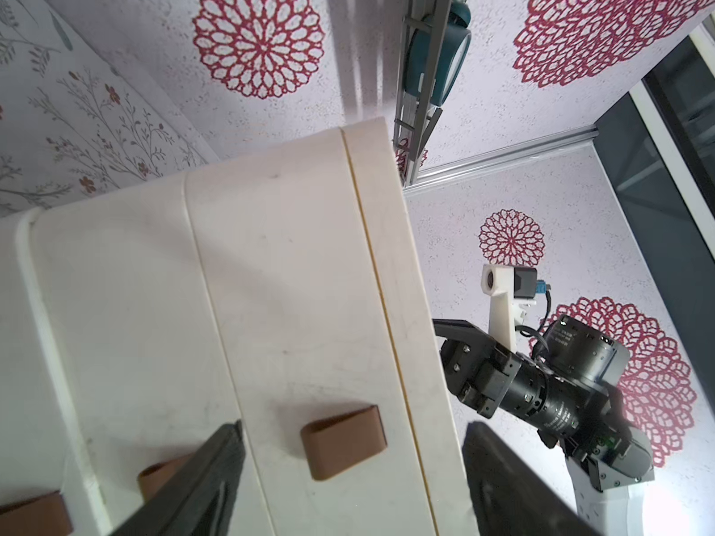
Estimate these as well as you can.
| point (263, 382) distance from lens (meters) | 0.134 |
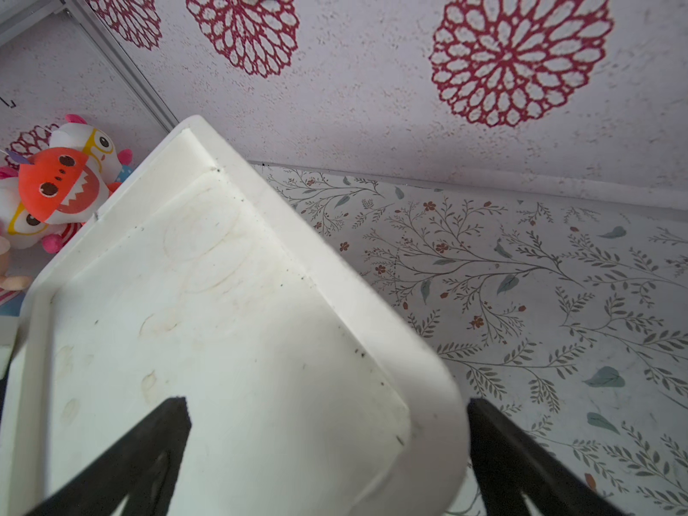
| point (519, 176) distance from lens (meters) | 0.445 |
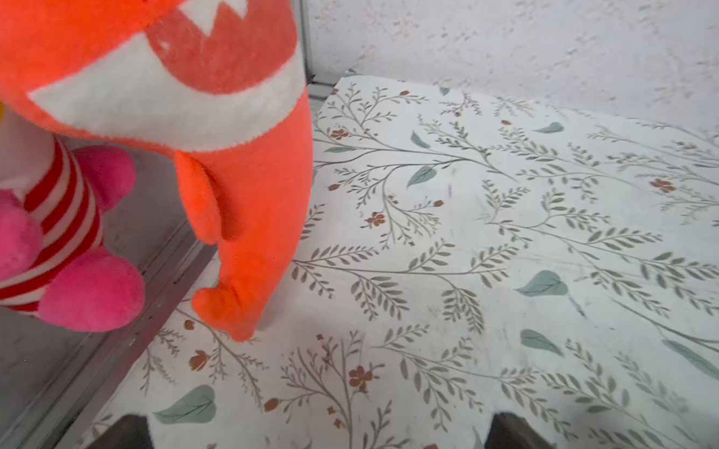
| point (279, 18) distance from lens (meters) | 0.121 |
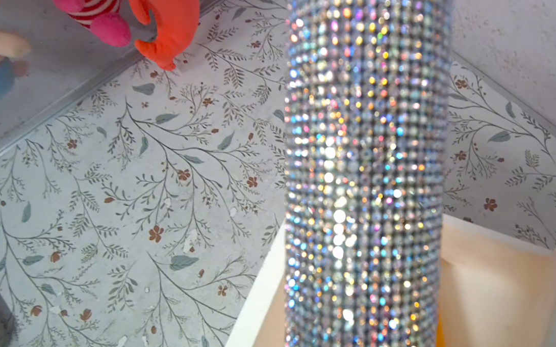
| point (7, 136) distance from lens (meters) | 0.573 |
